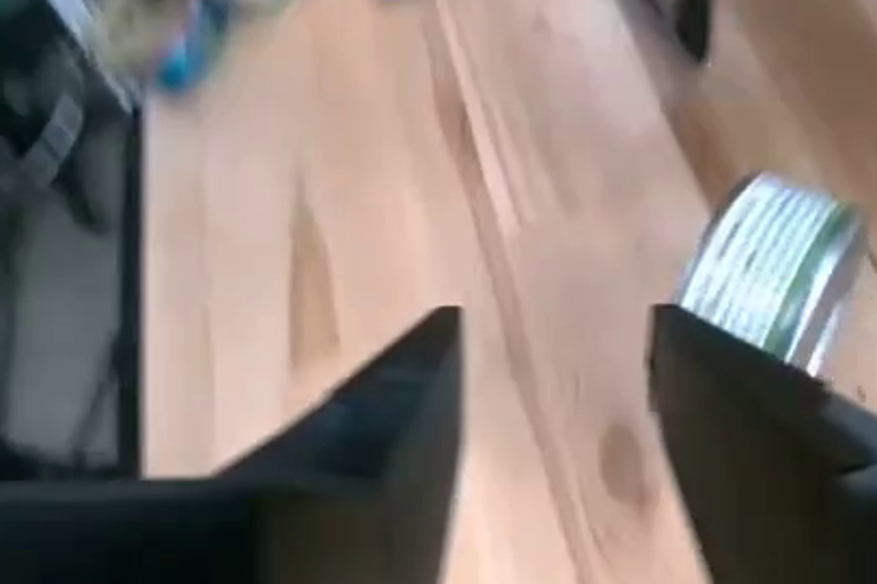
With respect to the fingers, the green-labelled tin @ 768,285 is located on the right.
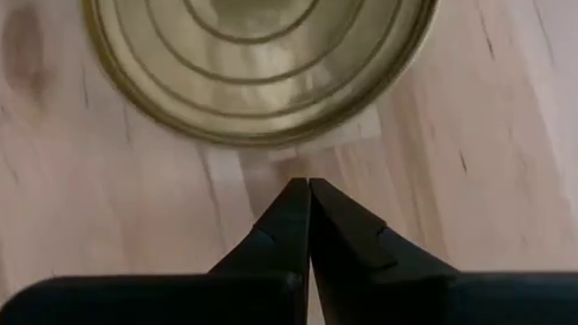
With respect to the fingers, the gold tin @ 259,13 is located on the left.
